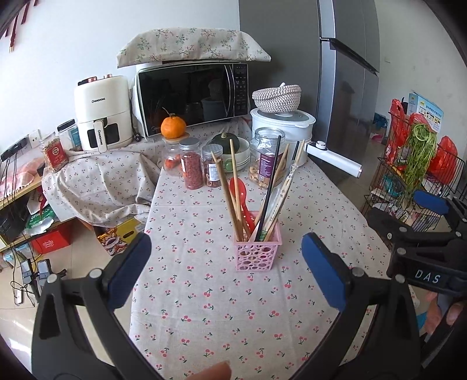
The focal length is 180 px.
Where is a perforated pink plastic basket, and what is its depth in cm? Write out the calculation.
Pixel: (253, 256)
Edge pixels: (235, 250), (279, 245)
Apparent span = √((279 - 235)² + (250 - 245)²) = 44 px
Physical span ≈ 7.1 cm
Distance from the camera = focal length · physical span / apparent span = 180 · 7.1 / 44 = 29.0 cm
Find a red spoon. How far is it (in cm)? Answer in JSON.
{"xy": [250, 221], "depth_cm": 31.3}
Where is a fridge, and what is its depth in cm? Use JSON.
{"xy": [321, 46], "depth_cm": 46.7}
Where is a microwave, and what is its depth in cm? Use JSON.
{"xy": [201, 91], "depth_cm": 61.0}
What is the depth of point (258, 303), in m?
0.261
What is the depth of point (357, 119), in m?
0.753
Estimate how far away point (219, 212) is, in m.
0.455
